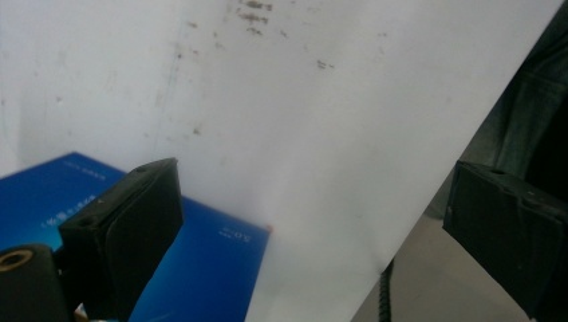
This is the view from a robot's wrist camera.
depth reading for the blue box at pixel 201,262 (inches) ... 10.2
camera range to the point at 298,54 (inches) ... 10.6
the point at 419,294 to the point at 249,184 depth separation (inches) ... 32.0
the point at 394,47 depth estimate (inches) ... 10.2
